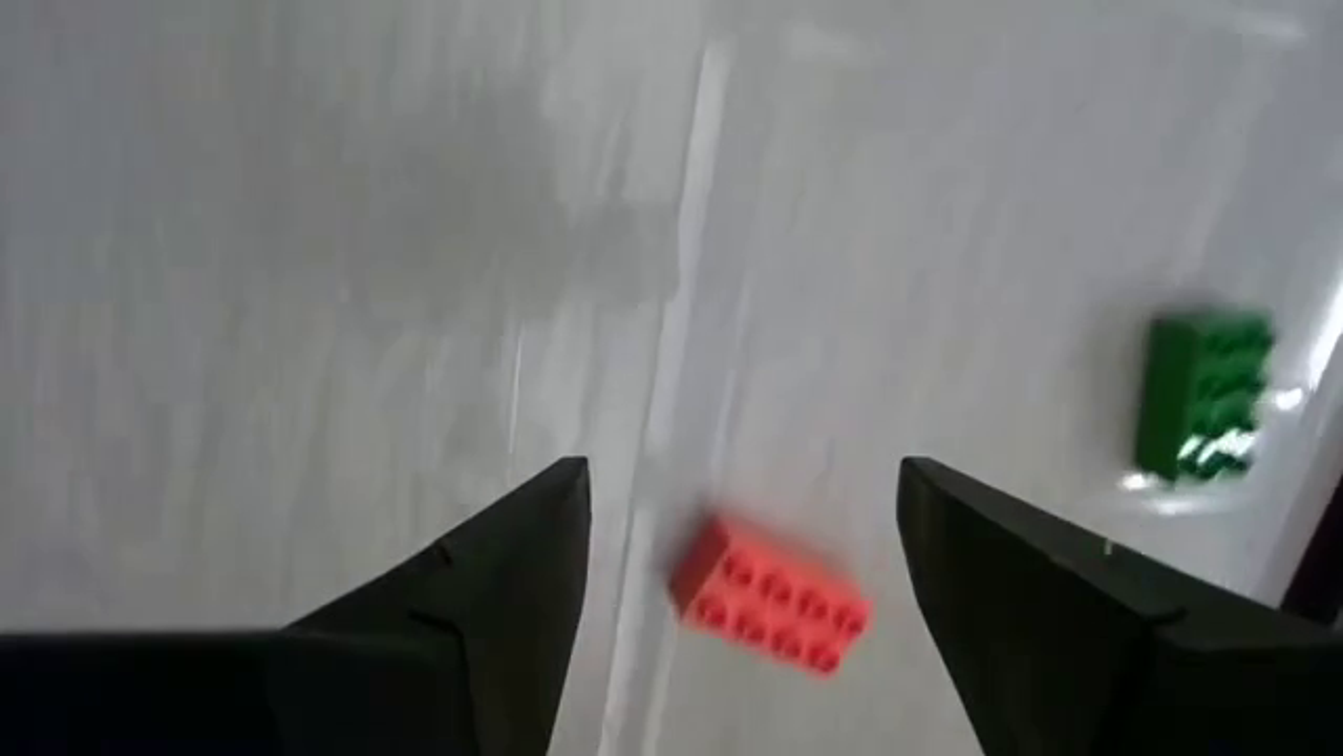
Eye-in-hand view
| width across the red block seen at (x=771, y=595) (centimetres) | 4.0 |
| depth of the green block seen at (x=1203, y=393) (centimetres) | 24.2 |
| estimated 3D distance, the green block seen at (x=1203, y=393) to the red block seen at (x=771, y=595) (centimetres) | 17.2 |
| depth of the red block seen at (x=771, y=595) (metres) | 0.225 |
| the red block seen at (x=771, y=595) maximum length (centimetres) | 7.0 |
